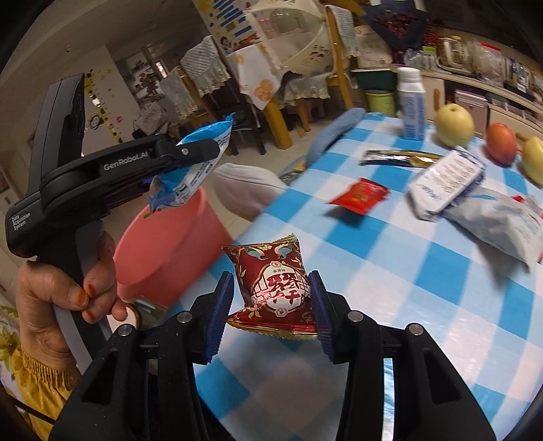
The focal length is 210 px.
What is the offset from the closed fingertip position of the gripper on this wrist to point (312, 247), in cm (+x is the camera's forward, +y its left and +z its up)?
(10.2, -4.3, 1.1)

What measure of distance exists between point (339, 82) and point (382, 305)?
135.0 cm

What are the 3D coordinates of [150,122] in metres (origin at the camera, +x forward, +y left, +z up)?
(2.425, 1.814, 1.504)

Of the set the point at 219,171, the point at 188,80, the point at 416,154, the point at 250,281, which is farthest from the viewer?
the point at 188,80

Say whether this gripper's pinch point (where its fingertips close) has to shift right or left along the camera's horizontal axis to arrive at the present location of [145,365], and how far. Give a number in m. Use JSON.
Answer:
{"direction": "left", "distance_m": 0.051}

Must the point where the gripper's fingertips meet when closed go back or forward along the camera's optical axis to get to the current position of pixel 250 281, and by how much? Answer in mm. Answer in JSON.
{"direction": "back", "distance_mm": 21}

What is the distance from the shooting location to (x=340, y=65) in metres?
0.951

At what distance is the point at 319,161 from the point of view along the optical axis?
1.131 ft

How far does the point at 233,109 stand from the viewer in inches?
51.71

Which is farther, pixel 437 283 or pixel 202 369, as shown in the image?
pixel 202 369

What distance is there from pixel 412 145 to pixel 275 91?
1.087 m

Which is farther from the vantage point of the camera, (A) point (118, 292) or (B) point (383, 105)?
(B) point (383, 105)

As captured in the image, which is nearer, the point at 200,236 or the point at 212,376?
the point at 212,376

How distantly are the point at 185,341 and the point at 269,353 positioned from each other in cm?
13.1

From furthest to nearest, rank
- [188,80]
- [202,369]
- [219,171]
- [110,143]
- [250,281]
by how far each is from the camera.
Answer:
[110,143] > [188,80] > [219,171] > [202,369] > [250,281]

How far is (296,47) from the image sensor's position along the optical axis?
970 millimetres

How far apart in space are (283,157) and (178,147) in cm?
128.5

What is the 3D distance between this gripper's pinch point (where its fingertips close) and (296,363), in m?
0.089

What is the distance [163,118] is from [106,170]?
3305 mm

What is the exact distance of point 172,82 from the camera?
3.994ft

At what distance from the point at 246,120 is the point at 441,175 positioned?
163.5 centimetres

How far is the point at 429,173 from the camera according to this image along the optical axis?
0.665 ft

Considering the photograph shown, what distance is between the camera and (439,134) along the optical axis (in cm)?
25.7

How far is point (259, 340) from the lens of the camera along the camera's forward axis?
0.582ft

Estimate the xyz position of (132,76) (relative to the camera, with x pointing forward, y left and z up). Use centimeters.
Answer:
(249.1, 263.0, 277.1)

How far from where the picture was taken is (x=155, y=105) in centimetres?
236.7

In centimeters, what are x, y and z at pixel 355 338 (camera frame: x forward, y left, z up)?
(6.4, -3.0, -4.2)
